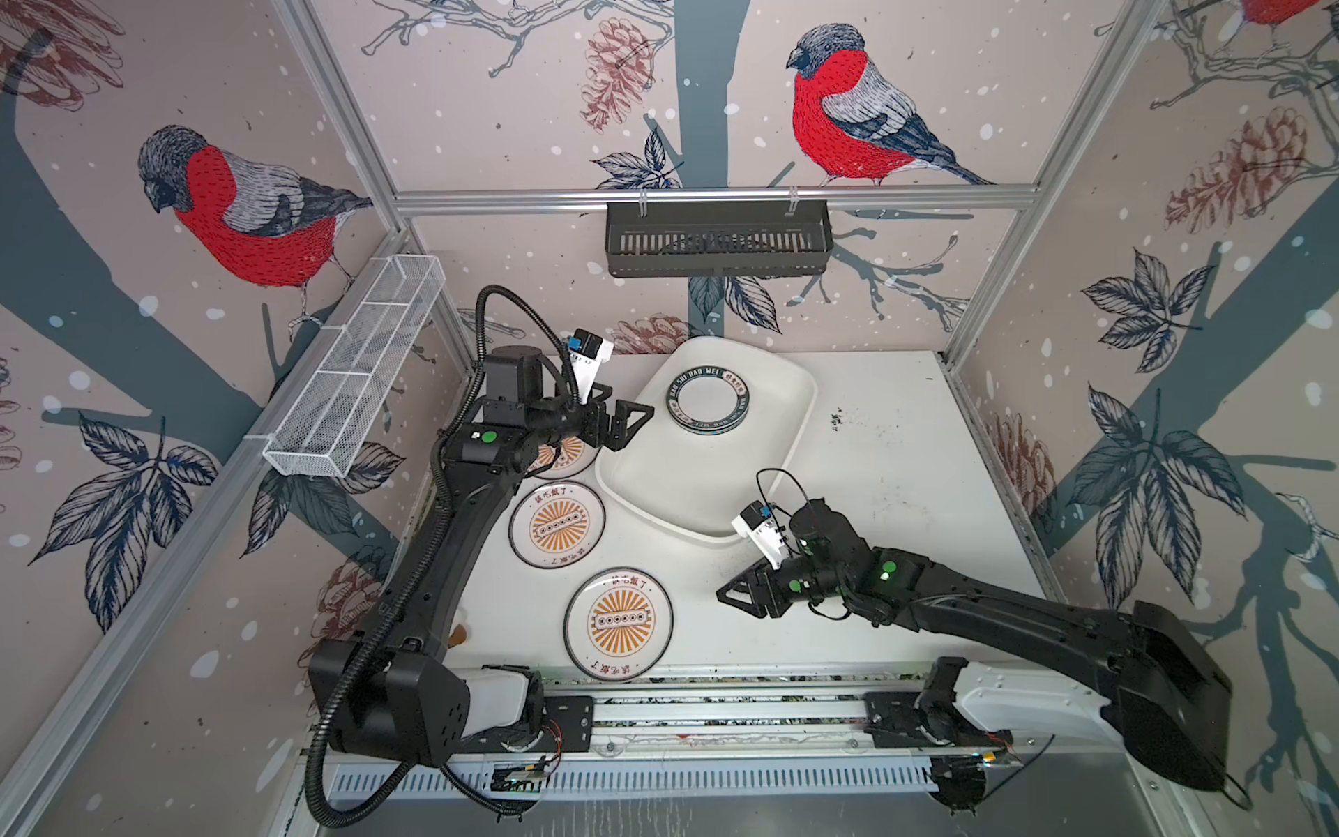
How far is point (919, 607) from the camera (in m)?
0.55
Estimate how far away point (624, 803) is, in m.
0.69
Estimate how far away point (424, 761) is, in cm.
41.2
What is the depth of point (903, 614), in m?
0.57
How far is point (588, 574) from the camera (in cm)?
89.4
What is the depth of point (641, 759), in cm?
72.3
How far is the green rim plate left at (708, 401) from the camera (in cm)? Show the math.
Actual size ≈ 18.6 cm
Edges: (666, 401), (751, 401)
Size in pixels = 751 − 666 = 85 px
Focal length ≈ 510 px
Distance = focal length × actual size ÷ size in pixels = 510 × 18.6 ÷ 85 = 111.6 cm
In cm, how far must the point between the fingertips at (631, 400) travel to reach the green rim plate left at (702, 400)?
38.5
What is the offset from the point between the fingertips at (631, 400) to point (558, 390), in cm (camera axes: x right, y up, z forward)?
-9.6, 1.4, -4.8
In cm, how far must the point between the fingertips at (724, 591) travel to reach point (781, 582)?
11.0
